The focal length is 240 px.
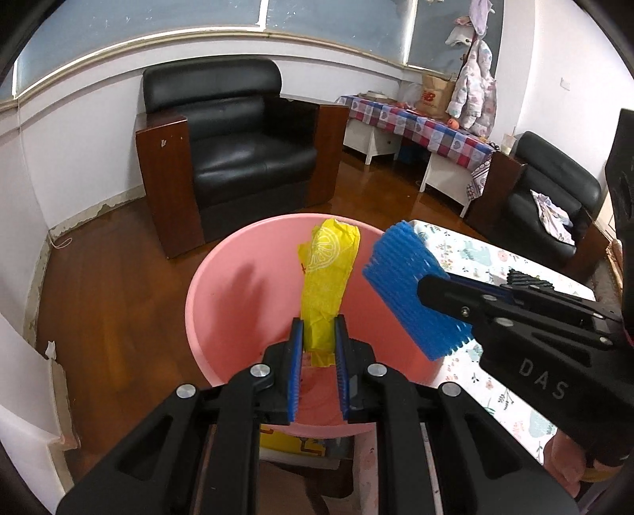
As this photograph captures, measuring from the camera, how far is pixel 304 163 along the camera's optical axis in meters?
1.001

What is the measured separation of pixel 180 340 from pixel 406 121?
177.9 centimetres

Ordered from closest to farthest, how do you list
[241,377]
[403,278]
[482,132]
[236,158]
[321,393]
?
[241,377] → [403,278] → [321,393] → [236,158] → [482,132]

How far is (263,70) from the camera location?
3.512 feet

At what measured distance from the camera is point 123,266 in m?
0.828

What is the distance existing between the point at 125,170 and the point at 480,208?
2206 millimetres

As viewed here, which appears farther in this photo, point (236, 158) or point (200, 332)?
point (236, 158)

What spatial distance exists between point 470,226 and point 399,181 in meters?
0.650

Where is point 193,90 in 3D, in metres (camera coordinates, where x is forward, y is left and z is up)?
(0.891, 0.629, 0.860)

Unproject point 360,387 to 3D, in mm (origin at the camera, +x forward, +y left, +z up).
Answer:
(74, -14, -43)

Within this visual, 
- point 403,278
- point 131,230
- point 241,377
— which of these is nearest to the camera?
point 241,377

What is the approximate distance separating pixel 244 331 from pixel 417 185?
1.817 m

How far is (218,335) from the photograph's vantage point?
0.207 meters

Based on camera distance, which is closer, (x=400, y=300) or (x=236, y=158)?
(x=400, y=300)

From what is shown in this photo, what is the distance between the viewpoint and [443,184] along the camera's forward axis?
1.480 m

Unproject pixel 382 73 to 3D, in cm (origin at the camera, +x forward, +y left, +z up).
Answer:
(171.6, -60.6, 175.1)

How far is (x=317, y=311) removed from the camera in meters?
0.125

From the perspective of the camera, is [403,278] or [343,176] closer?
[403,278]

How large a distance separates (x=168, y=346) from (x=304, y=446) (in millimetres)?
576

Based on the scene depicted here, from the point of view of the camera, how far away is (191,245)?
918mm

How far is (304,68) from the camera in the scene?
1.359m

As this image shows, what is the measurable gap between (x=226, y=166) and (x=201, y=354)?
2.741 feet

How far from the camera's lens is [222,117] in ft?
3.362
